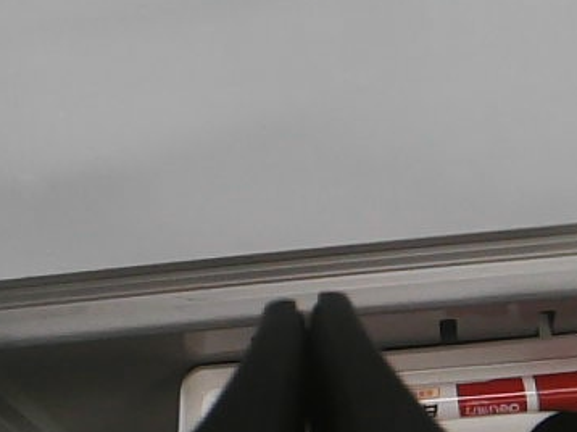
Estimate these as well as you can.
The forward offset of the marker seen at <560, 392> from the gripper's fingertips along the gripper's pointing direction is 17.6 centimeters.
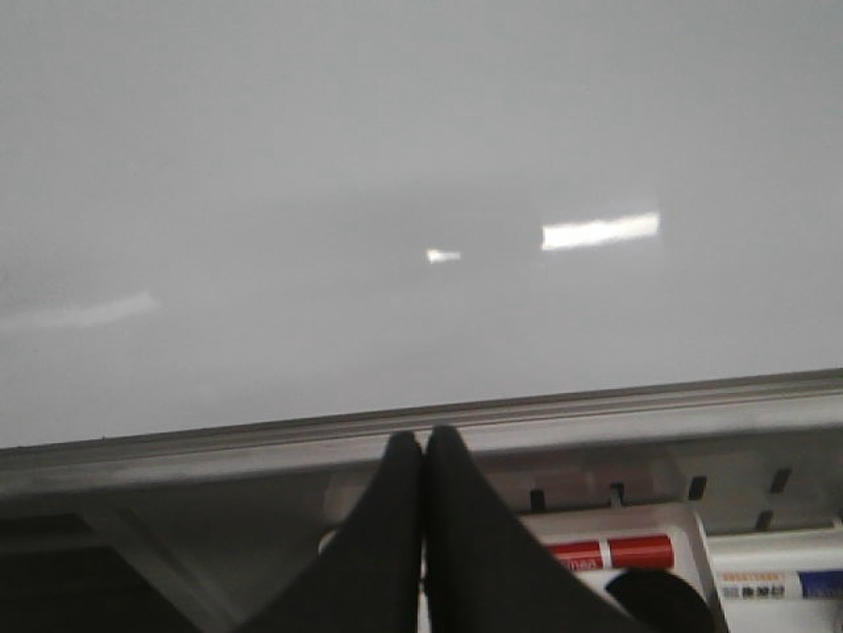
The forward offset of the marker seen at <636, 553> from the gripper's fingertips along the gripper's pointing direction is 16.7 centimeters.
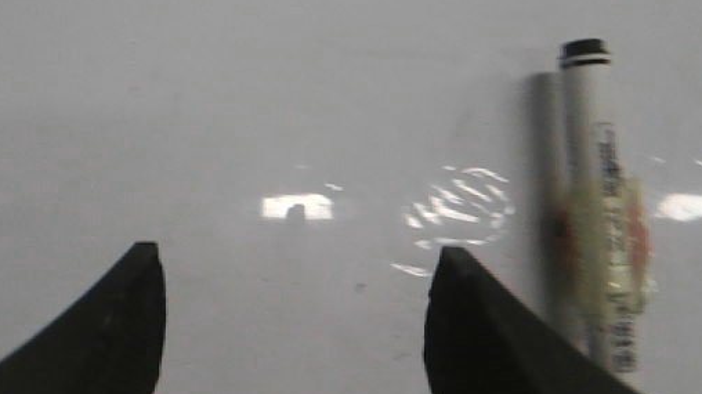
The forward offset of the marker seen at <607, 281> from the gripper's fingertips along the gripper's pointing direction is 8.0 centimeters.
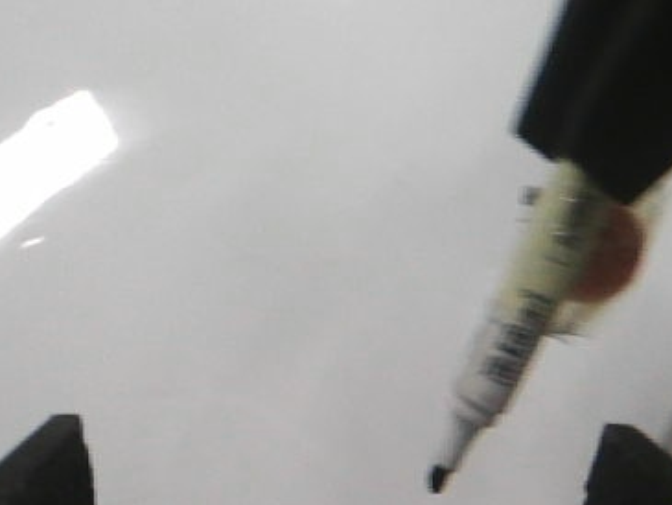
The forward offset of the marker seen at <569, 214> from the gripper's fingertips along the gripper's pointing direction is 9.0 centimeters.
